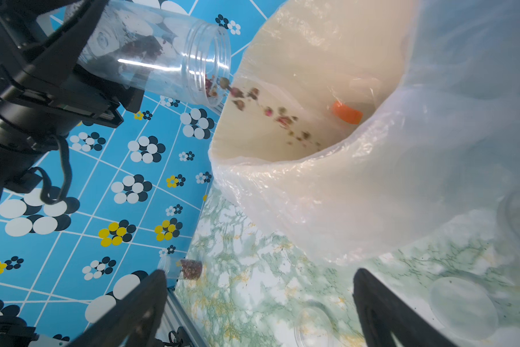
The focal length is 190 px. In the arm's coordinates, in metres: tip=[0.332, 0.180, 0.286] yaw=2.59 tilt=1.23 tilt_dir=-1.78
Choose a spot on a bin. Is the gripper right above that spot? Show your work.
Bin: pixel (311, 186)
Spot straight below the gripper: (397, 307)
Gap right in the picture ≈ 0.027 m, after correcting for the viewing angle (in raw pixels, the point is left of the landing spot)
Gap up in the picture ≈ 0.050 m
Picture right, in the arm's axes = (cos(yaw), sin(yaw)) = (cos(2.59), sin(2.59)) = (-0.852, 0.524)
Picture up, in the arm's axes = (-sin(yaw), cos(yaw)) = (-0.524, -0.852)
Move = gap right × picture right + gap up × picture up = 0.027 × (-0.852, 0.524) + 0.050 × (-0.524, -0.852) = (-0.049, -0.028) m
New position = tip + move = (0.332, 0.180) + (-0.049, -0.028) = (0.283, 0.152) m
Distance to move = √((-0.049)² + (-0.028)²) = 0.056 m
Lined up (within 0.02 m)? 0.056 ≥ 0.02, so no
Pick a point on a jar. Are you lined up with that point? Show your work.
Jar: pixel (153, 57)
Spot straight below the gripper: (397, 307)
Gap right in the picture ≈ -0.050 m
Gap up in the picture ≈ 0.157 m
Picture right, in the arm's axes = (cos(yaw), sin(yaw)) = (cos(2.59), sin(2.59)) = (-0.852, 0.524)
Picture up, in the arm's axes = (-sin(yaw), cos(yaw)) = (-0.524, -0.852)
Move = gap right × picture right + gap up × picture up = -0.050 × (-0.852, 0.524) + 0.157 × (-0.524, -0.852) = (-0.040, -0.160) m
New position = tip + move = (0.332, 0.180) + (-0.040, -0.160) = (0.292, 0.020) m
Distance to move = √((-0.040)² + (-0.160)²) = 0.165 m
Lined up (within 0.02 m)? 0.165 ≥ 0.02, so no
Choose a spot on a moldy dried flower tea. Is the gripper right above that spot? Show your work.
Moldy dried flower tea: pixel (267, 111)
Spot straight below the gripper: (397, 307)
Gap right in the picture ≈ -0.038 m
Gap up in the picture ≈ 0.213 m
Picture right, in the arm's axes = (cos(yaw), sin(yaw)) = (cos(2.59), sin(2.59)) = (-0.852, 0.524)
Picture up, in the arm's axes = (-sin(yaw), cos(yaw)) = (-0.524, -0.852)
Move = gap right × picture right + gap up × picture up = -0.038 × (-0.852, 0.524) + 0.213 × (-0.524, -0.852) = (-0.079, -0.201) m
New position = tip + move = (0.332, 0.180) + (-0.079, -0.201) = (0.253, -0.021) m
Distance to move = √((-0.079)² + (-0.201)²) = 0.216 m
Lined up (within 0.02 m)? 0.216 ≥ 0.02, so no
